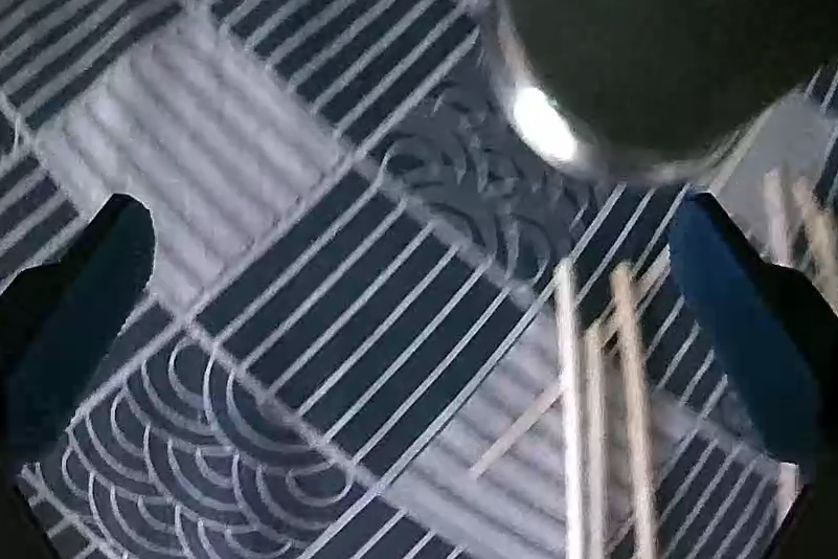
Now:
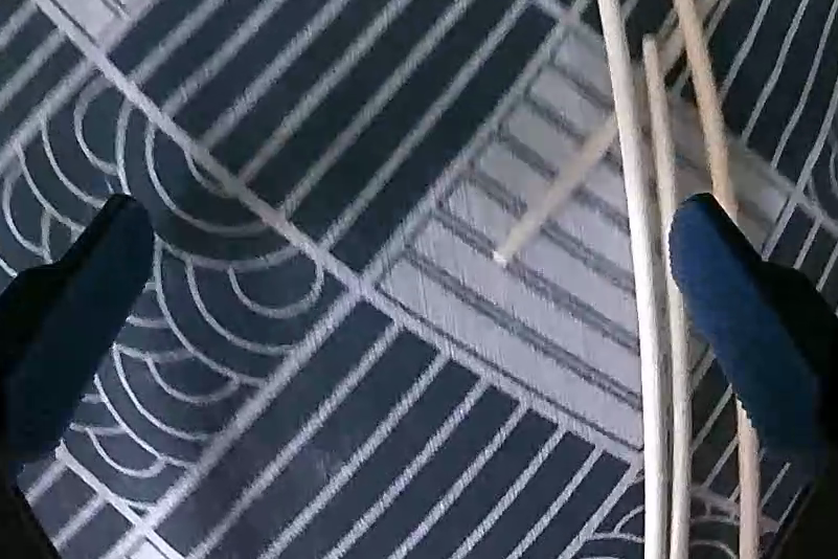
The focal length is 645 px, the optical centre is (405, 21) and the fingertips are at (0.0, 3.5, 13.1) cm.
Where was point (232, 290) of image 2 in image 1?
[287, 488]
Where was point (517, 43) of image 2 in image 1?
[497, 325]
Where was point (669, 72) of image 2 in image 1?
[607, 342]
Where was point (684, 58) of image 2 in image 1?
[619, 332]
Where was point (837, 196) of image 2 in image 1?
[731, 422]
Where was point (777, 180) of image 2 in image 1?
[684, 412]
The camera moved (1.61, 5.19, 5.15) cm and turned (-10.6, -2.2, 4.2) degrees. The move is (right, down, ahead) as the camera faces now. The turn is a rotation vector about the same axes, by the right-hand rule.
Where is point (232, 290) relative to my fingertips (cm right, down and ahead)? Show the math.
Match in image 1: (287, 488)
Lens distortion: large, but it has little effect on this depth
Corrected for the turn = (287, 488) rotated by (10.6, 2.2, -4.2) degrees = (350, 330)
Shift in x = 350 − 232 = 118 px
Pixels from centre = 350 − 405 = -55 px
Depth = (focal length × move right − pixels from centre × move ahead) ÷ shift = (645 × 1.61 − (-55) × 5.15) ÷ 118 = (1038.45 − (-283.25)) ÷ 118 = 1321.7 ÷ 118 = 11.2 cm
Right of the camera ≈ -3.3 cm
Down from the camera ≈ 5.1 cm
Offset = (right, down, depth) − fingertips = (-3.3, 5.1, 11.2) − (0.0, 3.5, 13.1) = (-3.3, 1.6, -1.9) cm
Between the fingers? maybe
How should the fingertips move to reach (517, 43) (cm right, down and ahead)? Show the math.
Match in image 1: (497, 325)
Lens distortion: too large to triangulate
Depth ≈ 14.5 cm
Right of the camera = (x − centre x) × depth ÷ focal length = (517 − 405) × 14.5 ÷ 645 = 2.5 cm
Down from the camera = (y − centre y) × depth ÷ focal length = (43 − 21) × 14.5 ÷ 645 = 0.5 cm
Offset = (right, down, depth) − fingertips = (2.5, 0.5, 14.5) − (0.0, 3.5, 13.1) = (2.5, -3.0, 1.4) cm
Between the fingers? no
